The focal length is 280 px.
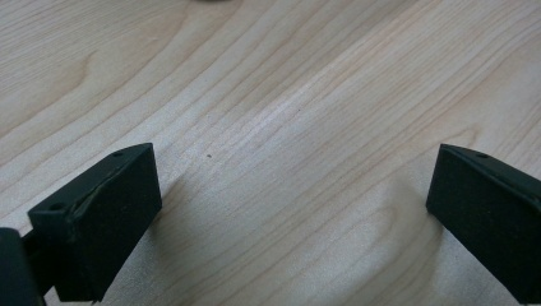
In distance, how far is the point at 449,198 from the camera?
7.7cm

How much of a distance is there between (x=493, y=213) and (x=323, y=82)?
7.4cm

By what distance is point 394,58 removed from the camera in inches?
4.79

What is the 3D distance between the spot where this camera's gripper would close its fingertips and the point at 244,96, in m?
0.036

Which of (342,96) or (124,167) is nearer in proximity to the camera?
(124,167)

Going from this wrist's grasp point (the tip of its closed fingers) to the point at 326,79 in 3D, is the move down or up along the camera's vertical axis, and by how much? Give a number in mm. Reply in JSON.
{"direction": "up", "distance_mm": 37}

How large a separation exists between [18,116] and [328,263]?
12.9 cm

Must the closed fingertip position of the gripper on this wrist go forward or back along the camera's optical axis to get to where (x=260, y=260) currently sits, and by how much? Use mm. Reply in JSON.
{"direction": "back", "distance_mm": 25}

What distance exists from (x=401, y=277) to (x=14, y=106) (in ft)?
0.513

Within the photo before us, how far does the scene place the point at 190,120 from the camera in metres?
0.108

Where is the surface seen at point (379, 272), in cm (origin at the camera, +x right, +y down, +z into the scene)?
(3.5, 3.8, 8.6)

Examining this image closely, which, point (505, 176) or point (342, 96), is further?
point (342, 96)

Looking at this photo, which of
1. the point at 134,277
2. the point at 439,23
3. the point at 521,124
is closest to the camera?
the point at 134,277

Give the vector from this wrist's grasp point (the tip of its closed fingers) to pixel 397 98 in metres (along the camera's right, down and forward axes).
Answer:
(0.042, -0.029, 0.000)

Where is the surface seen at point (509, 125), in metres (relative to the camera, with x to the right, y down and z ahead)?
(0.095, -0.011, 0.108)

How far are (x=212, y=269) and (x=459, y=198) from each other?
7.4cm

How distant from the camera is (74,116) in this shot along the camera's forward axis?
0.108m

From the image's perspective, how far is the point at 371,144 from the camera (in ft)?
0.341

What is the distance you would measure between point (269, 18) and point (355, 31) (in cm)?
4.1

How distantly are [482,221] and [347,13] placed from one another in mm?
108

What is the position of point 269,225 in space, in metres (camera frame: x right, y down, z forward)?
(0.000, 0.024, 0.092)

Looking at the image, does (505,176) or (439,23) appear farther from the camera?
(439,23)

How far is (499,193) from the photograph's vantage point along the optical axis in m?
0.063

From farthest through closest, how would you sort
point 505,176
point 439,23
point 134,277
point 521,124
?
1. point 439,23
2. point 521,124
3. point 134,277
4. point 505,176

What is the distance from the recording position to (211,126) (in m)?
0.107

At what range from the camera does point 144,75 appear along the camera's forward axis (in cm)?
11.7

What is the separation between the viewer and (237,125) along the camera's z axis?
107mm
